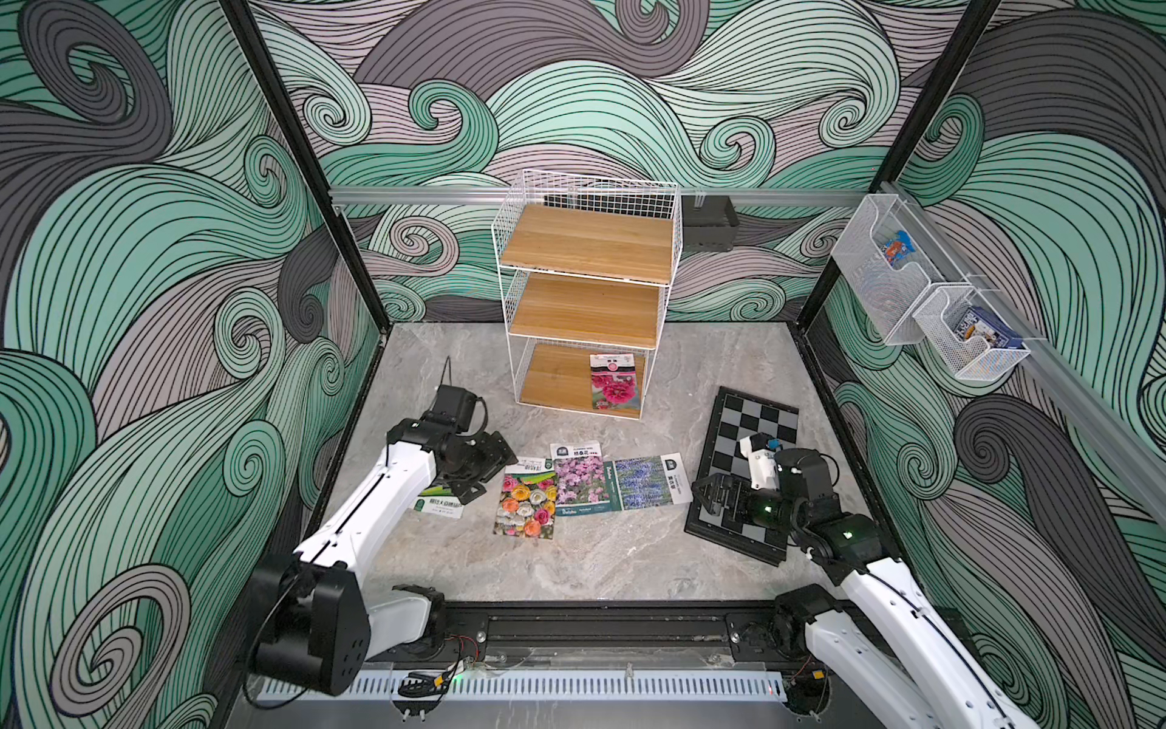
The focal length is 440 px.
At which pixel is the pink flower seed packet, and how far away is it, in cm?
(586, 483), 93.1 cm
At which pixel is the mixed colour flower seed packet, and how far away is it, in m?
(526, 508), 0.895 m
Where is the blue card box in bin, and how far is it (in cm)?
(975, 322), 68.0 cm
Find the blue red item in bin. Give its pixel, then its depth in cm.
(895, 250), 85.3 cm
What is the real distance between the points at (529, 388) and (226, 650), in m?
0.719
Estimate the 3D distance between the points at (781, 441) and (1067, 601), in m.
0.444
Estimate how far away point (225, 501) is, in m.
0.714
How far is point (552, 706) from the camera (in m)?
0.692
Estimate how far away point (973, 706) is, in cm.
41.7
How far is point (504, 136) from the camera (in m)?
0.897
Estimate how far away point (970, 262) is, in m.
0.747
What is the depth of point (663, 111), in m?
0.858
